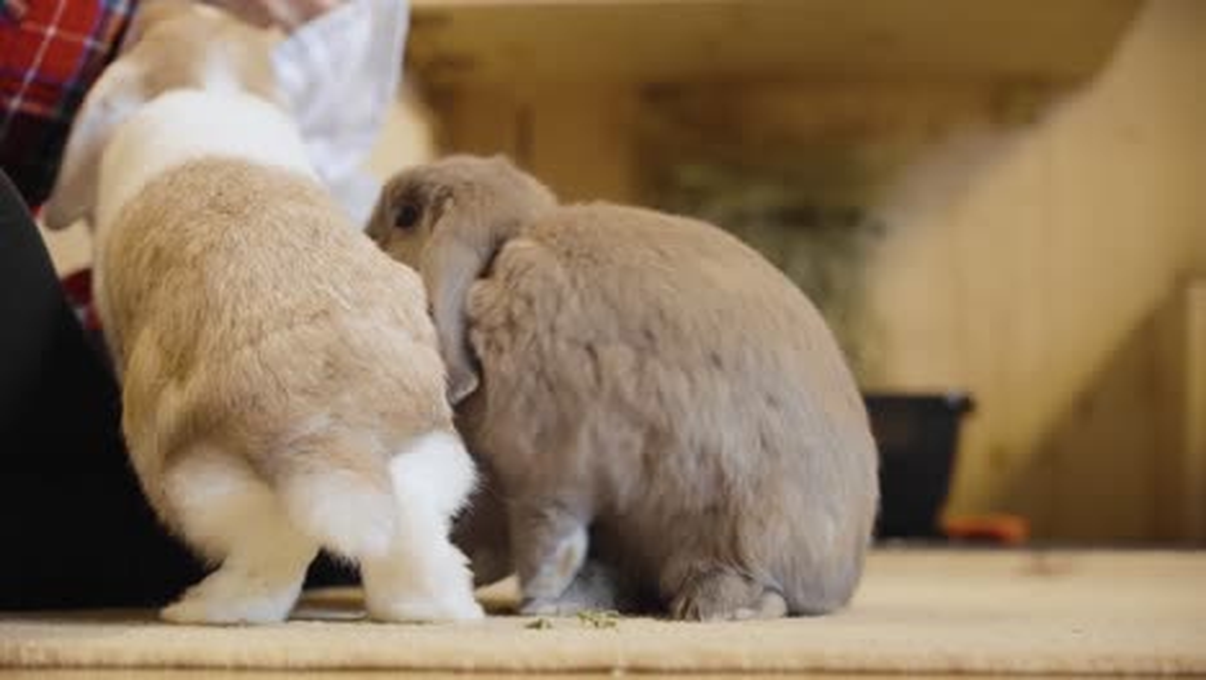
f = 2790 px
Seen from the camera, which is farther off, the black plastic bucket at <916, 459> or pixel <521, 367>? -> The black plastic bucket at <916, 459> is further.
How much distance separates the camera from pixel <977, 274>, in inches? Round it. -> About 123 inches.
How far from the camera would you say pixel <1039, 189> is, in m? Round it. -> Somewhere near 3.14 metres.
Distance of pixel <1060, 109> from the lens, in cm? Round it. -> The camera is 313 centimetres from pixel <1060, 109>.
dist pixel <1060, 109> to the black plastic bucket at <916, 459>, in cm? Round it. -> It's about 59 centimetres.
